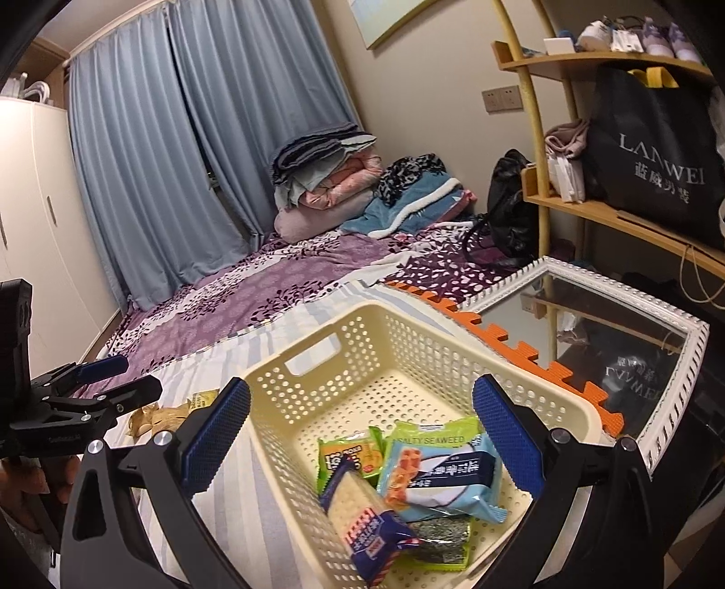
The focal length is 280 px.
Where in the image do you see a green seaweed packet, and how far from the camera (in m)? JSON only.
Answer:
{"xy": [434, 435], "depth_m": 0.223}

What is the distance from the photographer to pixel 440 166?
3.862ft

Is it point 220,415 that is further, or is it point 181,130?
point 181,130

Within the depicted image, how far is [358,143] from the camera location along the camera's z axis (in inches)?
48.62

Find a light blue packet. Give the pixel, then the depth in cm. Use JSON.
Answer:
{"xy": [444, 475], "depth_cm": 15.7}

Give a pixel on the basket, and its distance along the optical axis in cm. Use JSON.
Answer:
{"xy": [352, 349], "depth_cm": 34.0}

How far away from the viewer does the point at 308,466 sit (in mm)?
269

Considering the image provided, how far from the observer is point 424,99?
1027 millimetres

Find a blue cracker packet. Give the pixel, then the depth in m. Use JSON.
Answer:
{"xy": [362, 512], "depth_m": 0.154}

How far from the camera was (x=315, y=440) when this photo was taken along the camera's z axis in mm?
301

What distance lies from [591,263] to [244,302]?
1218 mm

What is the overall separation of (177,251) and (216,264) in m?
0.27

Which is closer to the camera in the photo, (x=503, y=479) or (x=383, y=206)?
(x=503, y=479)

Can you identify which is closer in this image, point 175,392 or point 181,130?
point 175,392

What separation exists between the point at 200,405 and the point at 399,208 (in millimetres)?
1068

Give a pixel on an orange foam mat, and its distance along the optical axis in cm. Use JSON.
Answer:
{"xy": [520, 344], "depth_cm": 33.5}

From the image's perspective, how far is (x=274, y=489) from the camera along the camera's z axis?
0.499 feet

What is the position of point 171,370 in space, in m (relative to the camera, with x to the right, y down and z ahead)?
(-0.590, 0.224, 0.700)

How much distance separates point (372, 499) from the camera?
0.543ft

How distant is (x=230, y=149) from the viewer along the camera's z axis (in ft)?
4.35

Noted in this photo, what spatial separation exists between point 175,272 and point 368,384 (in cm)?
159.1

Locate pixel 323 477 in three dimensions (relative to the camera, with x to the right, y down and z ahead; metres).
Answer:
(-0.037, 0.172, 0.228)

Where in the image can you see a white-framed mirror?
(589, 281)
